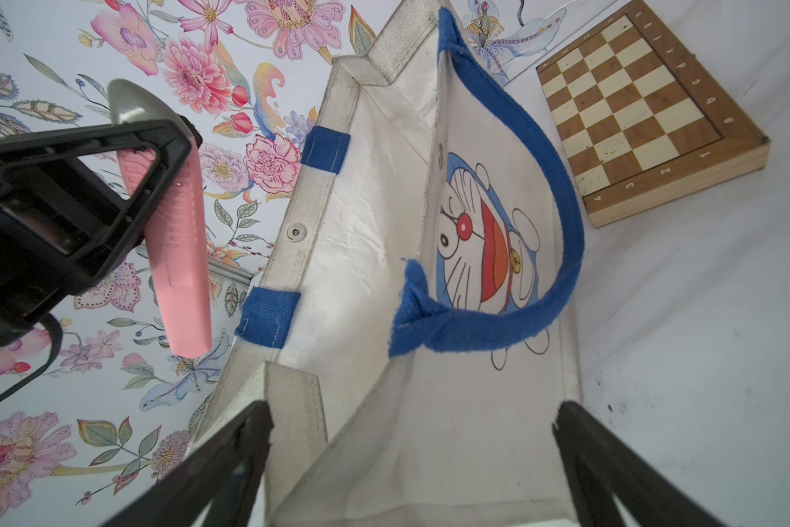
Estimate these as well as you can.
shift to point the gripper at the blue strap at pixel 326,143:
left 8.2 cm, up 5.0 cm
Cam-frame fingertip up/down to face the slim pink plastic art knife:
up
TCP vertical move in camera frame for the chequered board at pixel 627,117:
up
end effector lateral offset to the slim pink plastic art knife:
left 13.5 cm
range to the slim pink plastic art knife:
16.5 cm
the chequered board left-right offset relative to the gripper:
right 20.8 cm
